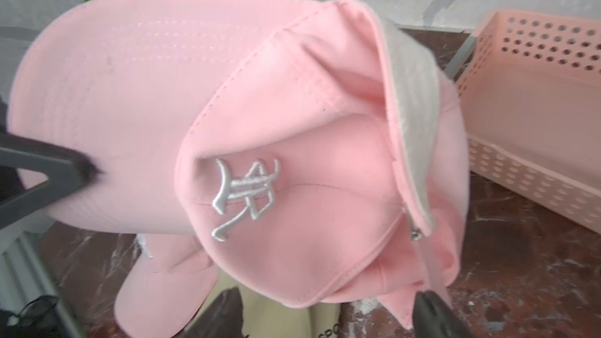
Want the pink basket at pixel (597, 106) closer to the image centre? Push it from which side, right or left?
right

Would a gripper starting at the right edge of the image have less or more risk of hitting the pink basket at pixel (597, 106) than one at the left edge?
more

